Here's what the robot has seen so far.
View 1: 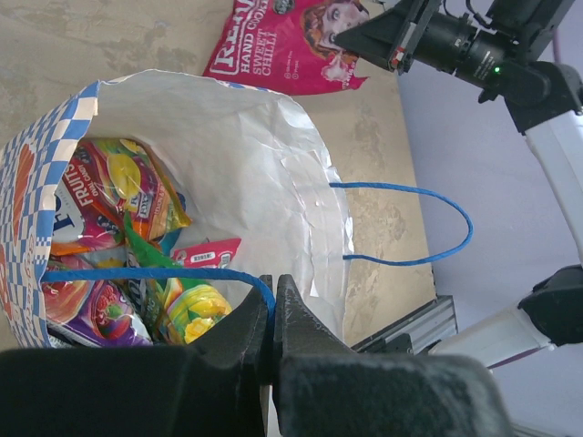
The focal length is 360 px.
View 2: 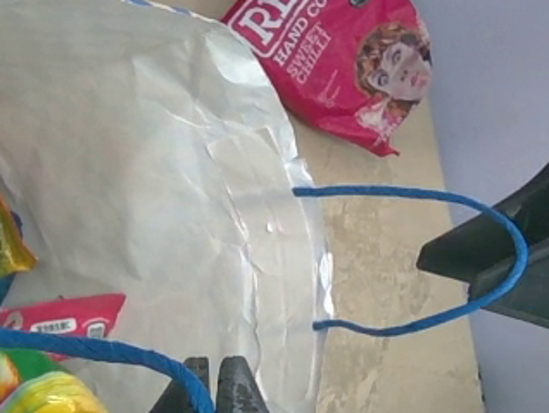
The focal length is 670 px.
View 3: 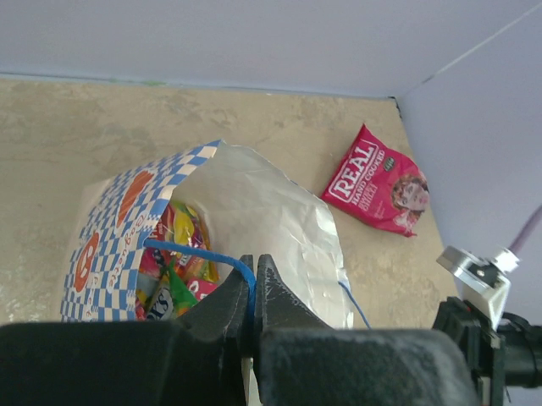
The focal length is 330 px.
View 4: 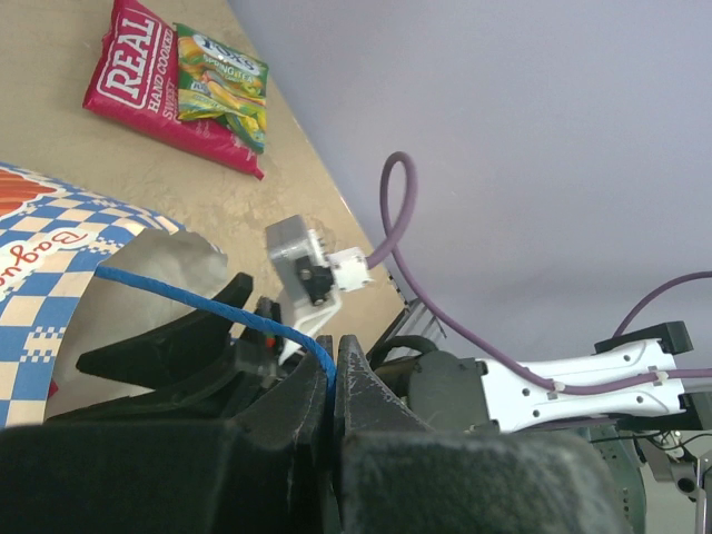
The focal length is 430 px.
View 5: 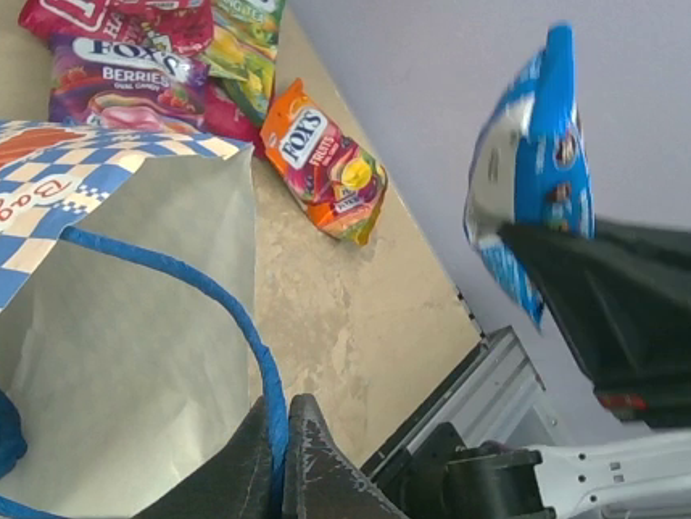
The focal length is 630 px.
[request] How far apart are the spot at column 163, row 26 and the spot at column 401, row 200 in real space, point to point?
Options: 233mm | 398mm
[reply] 398mm
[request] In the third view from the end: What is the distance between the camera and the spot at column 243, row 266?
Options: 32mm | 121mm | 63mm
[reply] 121mm
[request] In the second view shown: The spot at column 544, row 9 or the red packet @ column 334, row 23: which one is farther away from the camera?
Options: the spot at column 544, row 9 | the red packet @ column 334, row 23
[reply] the spot at column 544, row 9
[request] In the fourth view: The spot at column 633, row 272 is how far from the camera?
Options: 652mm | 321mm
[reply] 652mm
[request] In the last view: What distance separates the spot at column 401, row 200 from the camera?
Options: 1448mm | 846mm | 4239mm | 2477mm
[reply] 846mm
